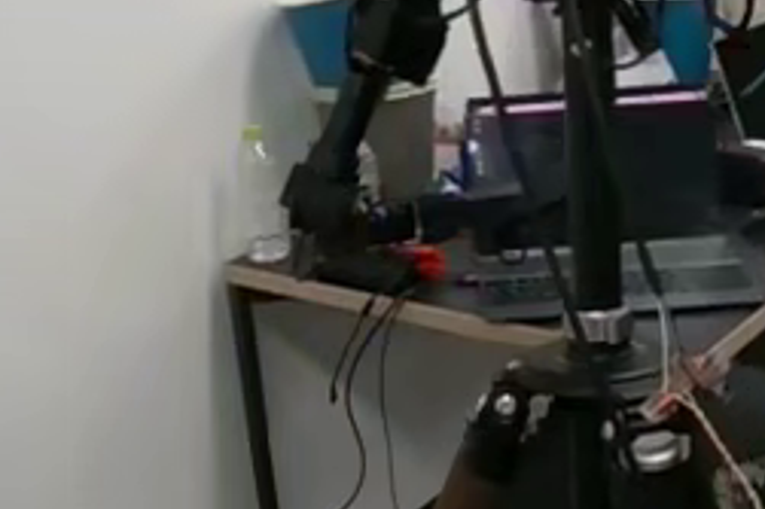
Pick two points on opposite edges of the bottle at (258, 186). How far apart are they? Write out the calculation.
True span ~ 21.2 cm
Endpoints: (249, 126), (269, 261)
Span in the image = sqrt((269 - 249)**2 + (261 - 126)**2) = 136 px
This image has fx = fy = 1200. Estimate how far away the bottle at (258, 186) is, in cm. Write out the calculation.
Distance from the camera = focal length * true span / span in the image = 1200 * 21.2 / 136 = 187.1 cm
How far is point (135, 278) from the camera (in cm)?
173.8
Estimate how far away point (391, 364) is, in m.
2.215
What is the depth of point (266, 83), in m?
1.858
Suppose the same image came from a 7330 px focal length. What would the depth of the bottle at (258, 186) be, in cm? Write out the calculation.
Distance from the camera = focal length * true span / span in the image = 7330 * 21.2 / 136 = 1142.6 cm
